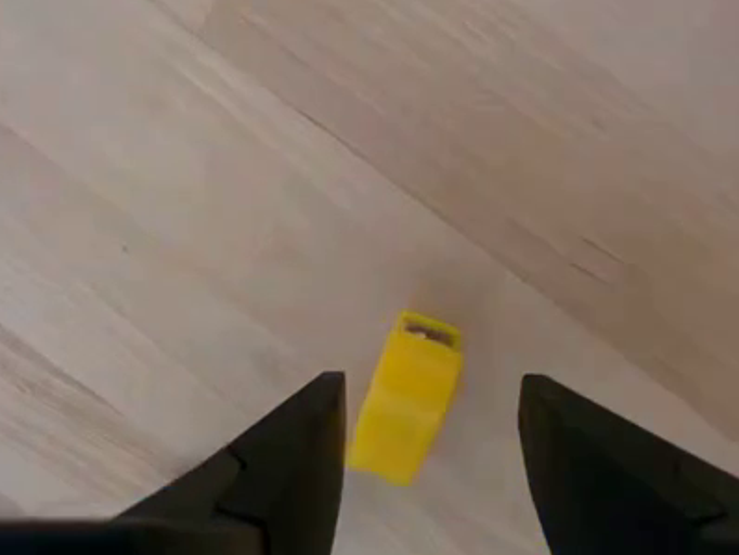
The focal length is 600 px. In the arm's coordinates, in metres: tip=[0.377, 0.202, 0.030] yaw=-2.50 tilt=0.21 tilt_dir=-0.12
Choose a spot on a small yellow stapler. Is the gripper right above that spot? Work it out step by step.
Small yellow stapler: pixel (405, 398)
Where the gripper would land: (446, 369)
Error right in the image: about -0.008 m
Error up in the image: about -0.006 m
Image right, in the arm's axes = (cos(yaw), sin(yaw)) = (cos(-2.50), sin(-2.50)) = (-0.801, -0.598)
Image up, in the arm's axes = (-sin(yaw), cos(yaw)) = (0.598, -0.801)
Move = error right * image right + error up * image up = -0.008 * (-0.801, -0.598) + (-0.006) * (0.598, -0.801) = (0.003, 0.010) m
Target = tip + move = (0.377, 0.202) + (0.003, 0.010) = (0.380, 0.212) m
Distance to move = sqrt(0.003^2 + 0.010^2) = 0.010 m
Lined up (within 0.02 m)? 0.010 < 0.02, so yes
